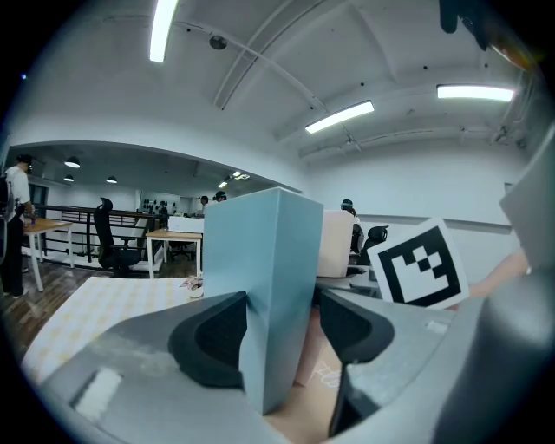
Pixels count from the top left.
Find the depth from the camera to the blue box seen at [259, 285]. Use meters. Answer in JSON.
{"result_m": 0.091}
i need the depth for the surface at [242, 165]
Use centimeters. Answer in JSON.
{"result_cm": 254.8}
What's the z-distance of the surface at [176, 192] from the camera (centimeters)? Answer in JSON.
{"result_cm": 446.0}
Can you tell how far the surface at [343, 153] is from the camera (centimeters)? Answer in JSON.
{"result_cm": 275.7}
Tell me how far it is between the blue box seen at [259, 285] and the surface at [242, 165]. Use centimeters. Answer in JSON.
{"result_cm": 291.1}
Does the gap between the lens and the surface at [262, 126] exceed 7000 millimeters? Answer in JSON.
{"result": false}
